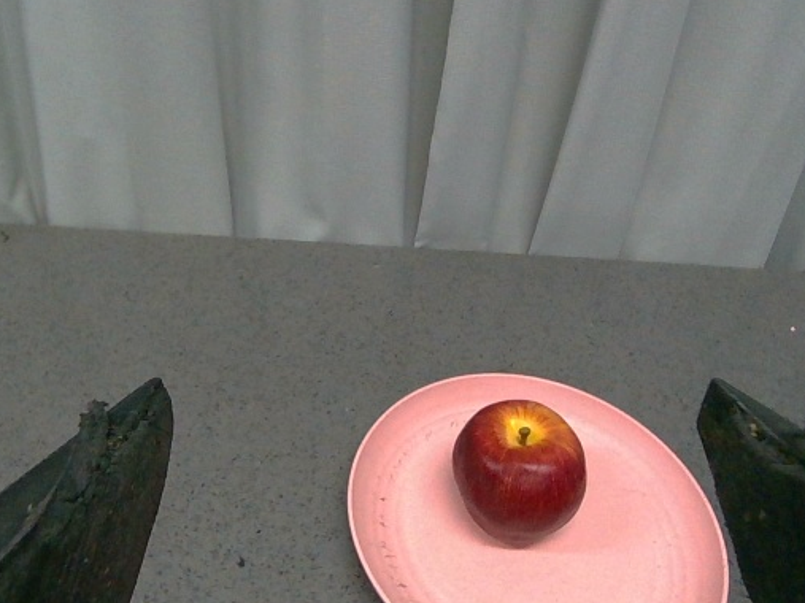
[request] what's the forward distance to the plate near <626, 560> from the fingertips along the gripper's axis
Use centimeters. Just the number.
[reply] 16.7
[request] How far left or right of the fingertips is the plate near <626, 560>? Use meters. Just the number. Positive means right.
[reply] 0.145
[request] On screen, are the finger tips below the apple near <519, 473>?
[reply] no
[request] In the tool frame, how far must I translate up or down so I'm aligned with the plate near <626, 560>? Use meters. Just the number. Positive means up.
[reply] -0.269
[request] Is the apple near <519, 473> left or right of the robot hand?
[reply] right
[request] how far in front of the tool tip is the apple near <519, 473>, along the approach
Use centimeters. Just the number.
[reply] 17.3
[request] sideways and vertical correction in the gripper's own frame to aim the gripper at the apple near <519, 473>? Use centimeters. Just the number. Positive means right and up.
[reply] [7.3, -20.1]
